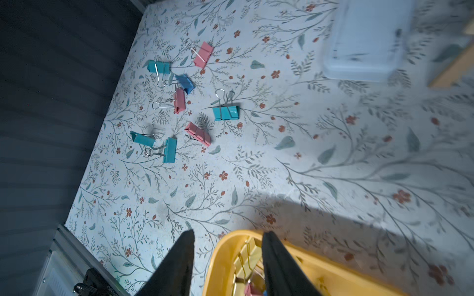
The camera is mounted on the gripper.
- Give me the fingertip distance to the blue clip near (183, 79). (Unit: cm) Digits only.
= 37.3
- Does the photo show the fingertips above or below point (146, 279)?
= above
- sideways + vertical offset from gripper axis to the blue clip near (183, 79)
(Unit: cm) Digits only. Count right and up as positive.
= -11.2, 4.1
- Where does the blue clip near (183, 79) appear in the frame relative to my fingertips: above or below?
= above
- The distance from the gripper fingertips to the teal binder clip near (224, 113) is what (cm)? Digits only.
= 25.1
